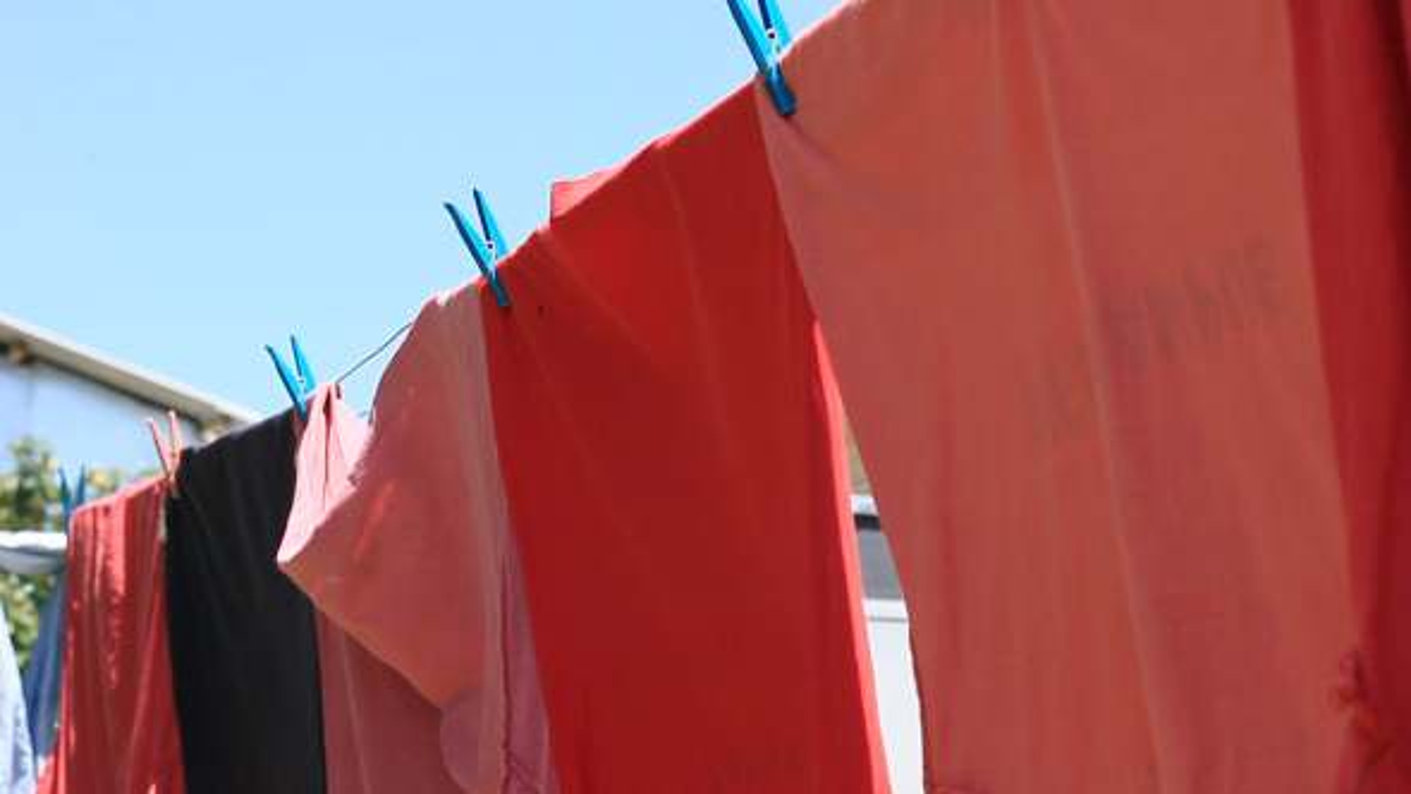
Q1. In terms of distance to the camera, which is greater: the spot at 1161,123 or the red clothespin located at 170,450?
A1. red clothespin located at 170,450

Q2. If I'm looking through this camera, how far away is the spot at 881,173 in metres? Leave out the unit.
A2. 1.71

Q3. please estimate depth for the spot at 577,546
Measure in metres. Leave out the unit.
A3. 1.94

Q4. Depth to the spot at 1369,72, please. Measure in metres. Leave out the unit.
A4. 1.49

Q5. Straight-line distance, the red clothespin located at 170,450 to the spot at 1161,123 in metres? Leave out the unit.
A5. 1.14

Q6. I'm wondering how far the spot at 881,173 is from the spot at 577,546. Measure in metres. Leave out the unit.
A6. 0.38

